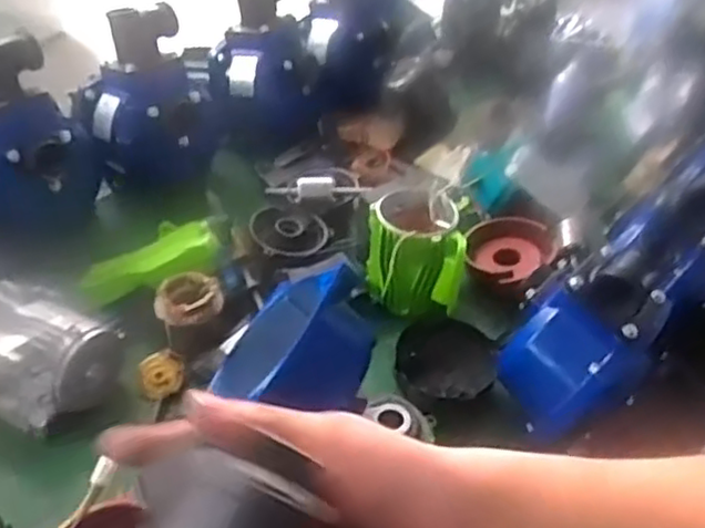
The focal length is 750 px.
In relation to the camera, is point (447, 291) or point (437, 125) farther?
point (437, 125)

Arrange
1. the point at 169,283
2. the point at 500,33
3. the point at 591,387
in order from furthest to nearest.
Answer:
the point at 500,33 → the point at 169,283 → the point at 591,387

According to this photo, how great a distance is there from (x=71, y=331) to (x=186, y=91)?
0.478 meters

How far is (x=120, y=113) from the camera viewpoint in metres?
1.195

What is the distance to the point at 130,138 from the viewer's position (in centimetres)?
120.6

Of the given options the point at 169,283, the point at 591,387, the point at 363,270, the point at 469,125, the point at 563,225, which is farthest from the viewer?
the point at 469,125

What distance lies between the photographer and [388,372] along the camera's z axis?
39.97 inches

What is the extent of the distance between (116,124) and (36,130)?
12.6cm

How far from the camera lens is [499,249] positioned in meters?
1.269

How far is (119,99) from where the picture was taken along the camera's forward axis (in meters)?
1.212

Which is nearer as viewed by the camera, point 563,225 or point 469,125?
point 563,225

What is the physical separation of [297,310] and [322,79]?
0.618 meters

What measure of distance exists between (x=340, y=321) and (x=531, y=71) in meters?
1.151

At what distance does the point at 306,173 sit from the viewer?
1.275m

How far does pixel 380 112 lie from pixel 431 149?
13.2 cm

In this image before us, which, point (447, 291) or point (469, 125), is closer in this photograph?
point (447, 291)

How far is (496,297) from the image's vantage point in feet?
3.855

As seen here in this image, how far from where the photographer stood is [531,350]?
89.9 cm

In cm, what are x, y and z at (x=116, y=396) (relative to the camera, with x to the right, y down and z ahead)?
(-30.0, 17.0, 99.6)

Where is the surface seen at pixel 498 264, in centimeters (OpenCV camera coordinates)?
(24.5, 0.0, 125.0)

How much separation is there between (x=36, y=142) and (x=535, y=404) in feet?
2.561

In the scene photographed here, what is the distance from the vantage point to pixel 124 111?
1194mm

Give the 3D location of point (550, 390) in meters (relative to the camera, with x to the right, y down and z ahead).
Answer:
(0.238, 0.152, 0.892)
